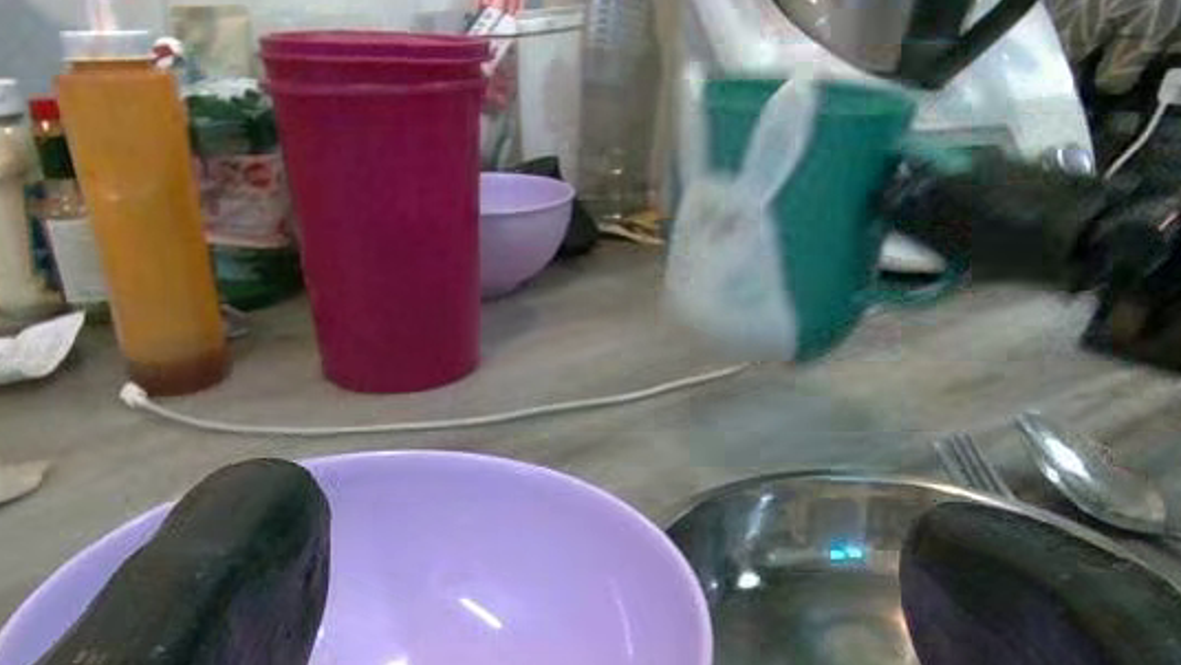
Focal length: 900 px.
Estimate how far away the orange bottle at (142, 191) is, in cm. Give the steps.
Real size ≈ 16.7 cm
Edges: (103, 30), (190, 390)
Size in pixels = √((190 - 103)² + (390 - 30)²) = 370 px
Depth = focal length × real size / size in pixels = 900 × 16.7 / 370 = 40.6 cm
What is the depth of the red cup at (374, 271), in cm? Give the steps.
Real size ≈ 14.6 cm
Edges: (373, 390), (376, 84)
Size in pixels = √((376 - 373)² + (390 - 84)²) = 306 px
Depth = focal length × real size / size in pixels = 900 × 14.6 / 306 = 42.9 cm
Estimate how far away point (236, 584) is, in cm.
7.3
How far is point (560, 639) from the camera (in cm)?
23.7
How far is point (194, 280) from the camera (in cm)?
44.3
